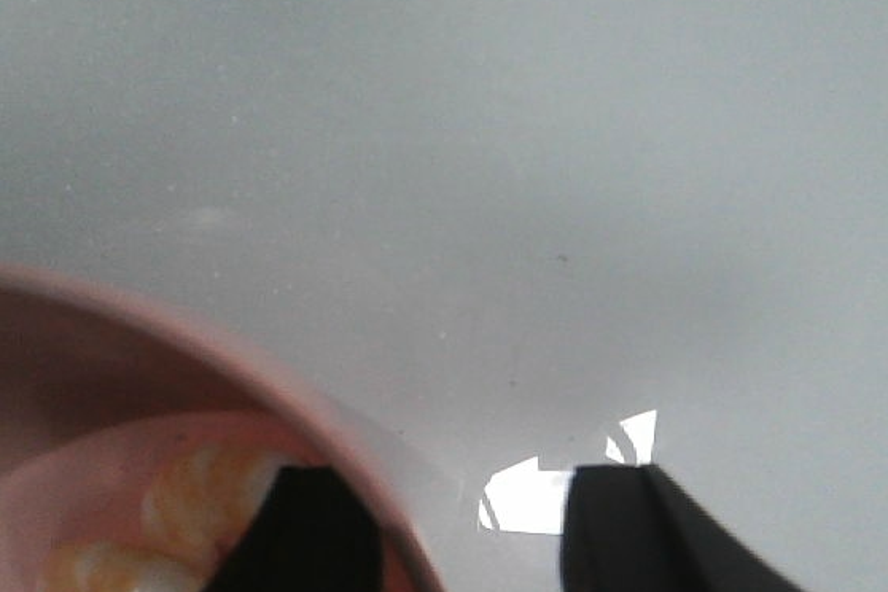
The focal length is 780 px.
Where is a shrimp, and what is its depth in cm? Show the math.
Pixel: (204, 498)
Edges: (162, 551), (243, 447)
Size in the image = √((243 − 162)² + (551 − 447)²) = 132 px
Physical size ≈ 2.2 cm
Distance from the camera = focal length × physical size / size in the image = 780 × 2.2 / 132 = 13.0 cm
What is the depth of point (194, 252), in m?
0.151
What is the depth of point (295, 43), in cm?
14.6
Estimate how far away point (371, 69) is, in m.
0.146
